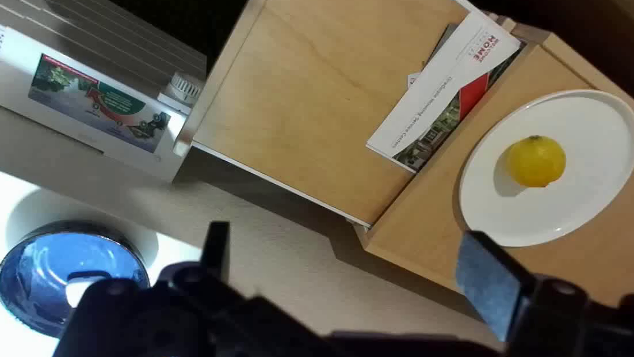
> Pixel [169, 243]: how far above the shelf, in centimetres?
It's 3.5 centimeters up.
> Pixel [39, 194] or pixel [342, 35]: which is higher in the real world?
Pixel [39, 194] is higher.
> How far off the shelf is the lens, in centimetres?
The camera is at 57.3 centimeters.
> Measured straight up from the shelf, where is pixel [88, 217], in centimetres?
It's 4.0 centimeters up.
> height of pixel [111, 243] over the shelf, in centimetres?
Its height is 6.4 centimeters.
